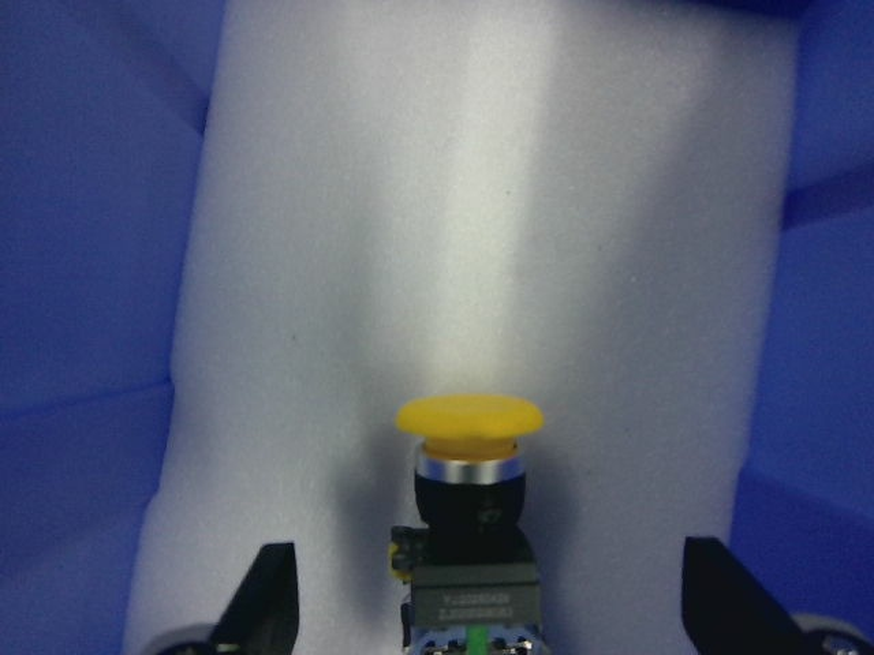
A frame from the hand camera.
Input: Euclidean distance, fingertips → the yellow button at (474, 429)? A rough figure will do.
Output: 3 centimetres.
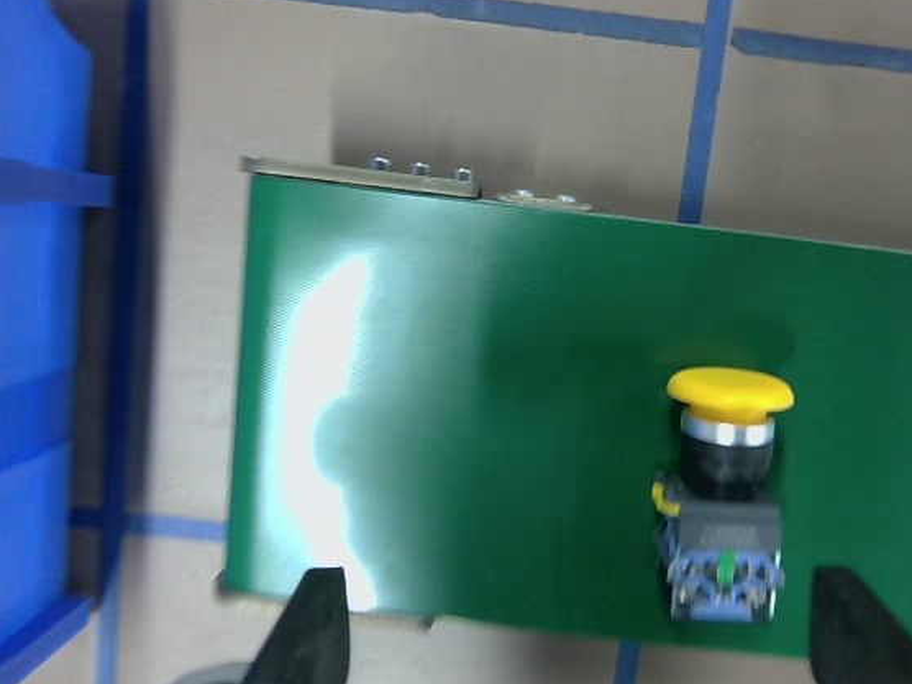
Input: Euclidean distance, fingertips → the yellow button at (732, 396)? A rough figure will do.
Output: 11 centimetres.
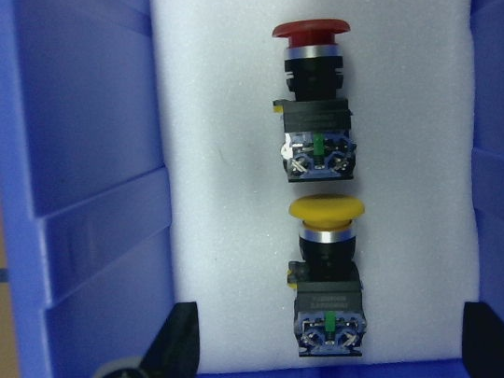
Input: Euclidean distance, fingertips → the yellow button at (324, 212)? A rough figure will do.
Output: 6 centimetres.
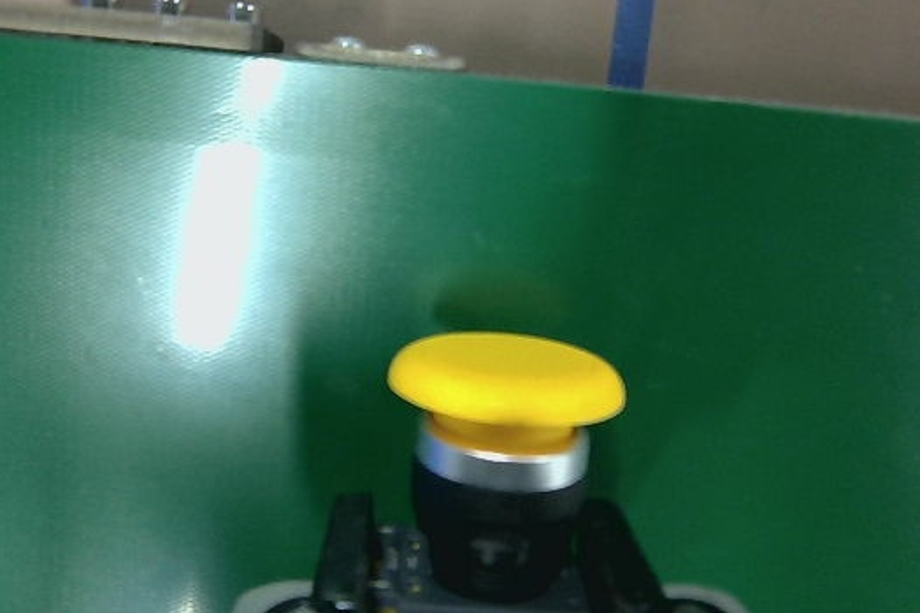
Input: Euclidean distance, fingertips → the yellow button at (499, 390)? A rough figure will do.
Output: 4 centimetres.
